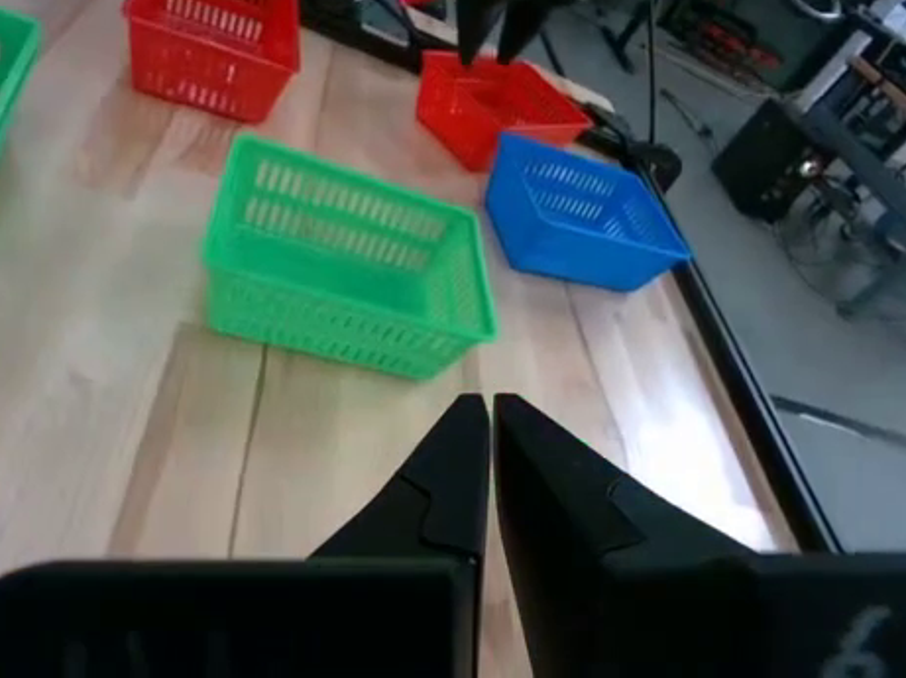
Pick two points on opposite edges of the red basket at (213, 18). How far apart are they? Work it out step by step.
Physical size ≈ 11.7 cm
Opposite edges: (130, 46), (297, 46)
Size in the image = 297 - 130 = 167 px
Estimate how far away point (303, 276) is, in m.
0.39
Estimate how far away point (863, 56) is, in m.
3.38
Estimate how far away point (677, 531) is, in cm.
6.1
